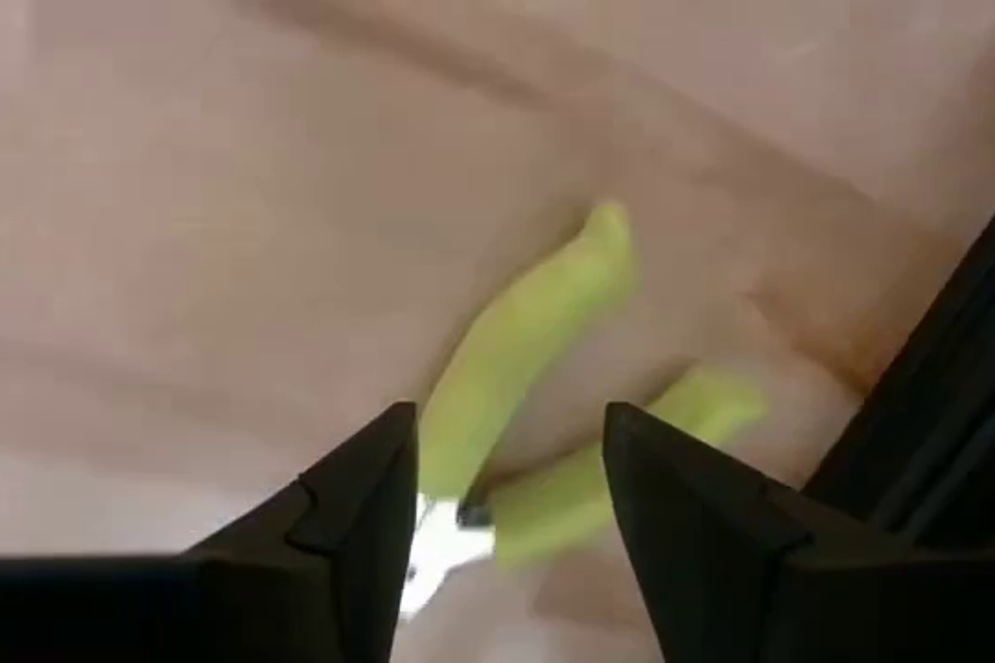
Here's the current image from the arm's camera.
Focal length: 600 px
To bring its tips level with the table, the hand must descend 30 millimeters.
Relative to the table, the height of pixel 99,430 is 0 millimeters.
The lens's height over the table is 120 millimeters.
